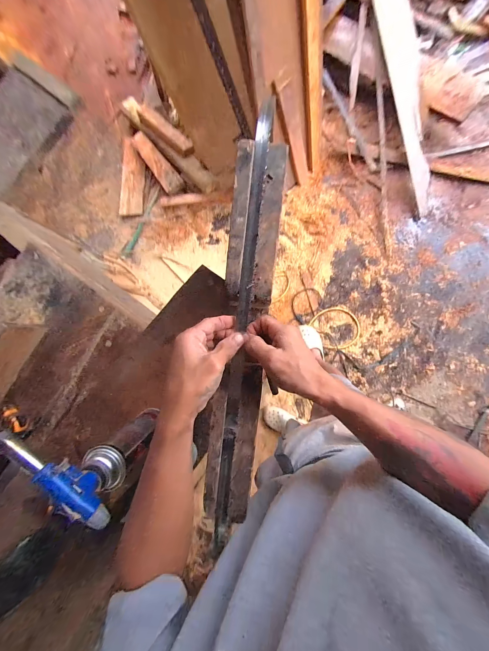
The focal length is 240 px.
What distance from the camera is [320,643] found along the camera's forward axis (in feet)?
0.582

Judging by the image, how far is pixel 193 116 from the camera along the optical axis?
3.709 ft

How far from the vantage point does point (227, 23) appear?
2.514ft

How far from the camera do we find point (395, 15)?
1.156m

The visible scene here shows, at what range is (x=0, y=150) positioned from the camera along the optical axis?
79.0 centimetres

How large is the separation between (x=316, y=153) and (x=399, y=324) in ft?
3.237

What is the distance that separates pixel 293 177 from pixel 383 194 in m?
0.491

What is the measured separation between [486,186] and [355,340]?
1021mm

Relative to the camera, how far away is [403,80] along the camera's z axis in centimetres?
118.7

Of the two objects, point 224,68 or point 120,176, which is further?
point 120,176

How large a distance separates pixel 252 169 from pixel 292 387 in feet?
0.967

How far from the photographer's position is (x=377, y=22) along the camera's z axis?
118.1cm

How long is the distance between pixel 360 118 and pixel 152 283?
1487mm

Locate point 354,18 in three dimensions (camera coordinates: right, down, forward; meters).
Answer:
(0.557, -1.549, 1.233)

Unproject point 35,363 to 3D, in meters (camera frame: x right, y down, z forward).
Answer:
(-0.539, 0.098, 0.630)

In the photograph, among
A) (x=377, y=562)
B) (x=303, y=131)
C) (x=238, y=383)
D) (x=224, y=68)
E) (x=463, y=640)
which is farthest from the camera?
(x=303, y=131)

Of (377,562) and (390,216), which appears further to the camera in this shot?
(390,216)

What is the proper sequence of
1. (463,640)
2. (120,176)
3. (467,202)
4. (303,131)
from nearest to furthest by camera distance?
(463,640), (303,131), (467,202), (120,176)

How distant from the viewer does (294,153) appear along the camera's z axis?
1184mm

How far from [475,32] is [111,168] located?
212.9 cm

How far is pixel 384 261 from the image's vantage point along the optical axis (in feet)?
4.258

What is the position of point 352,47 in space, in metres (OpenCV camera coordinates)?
(0.551, -1.420, 1.244)
